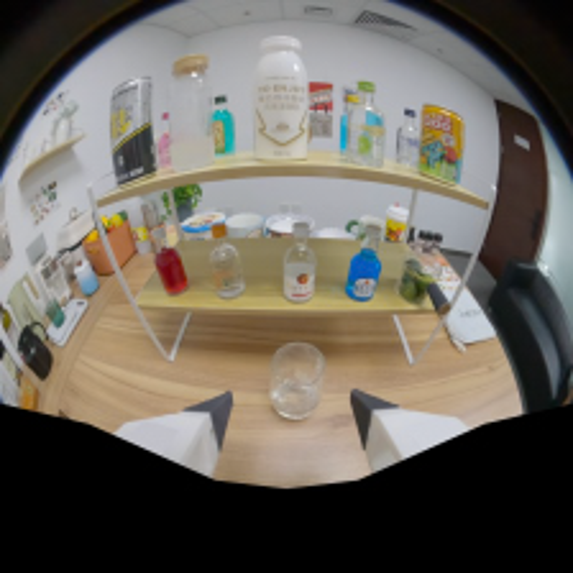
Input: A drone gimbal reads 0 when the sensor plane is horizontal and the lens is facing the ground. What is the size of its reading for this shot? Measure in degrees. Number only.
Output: 51
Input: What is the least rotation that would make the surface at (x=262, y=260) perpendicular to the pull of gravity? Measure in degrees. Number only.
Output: 1
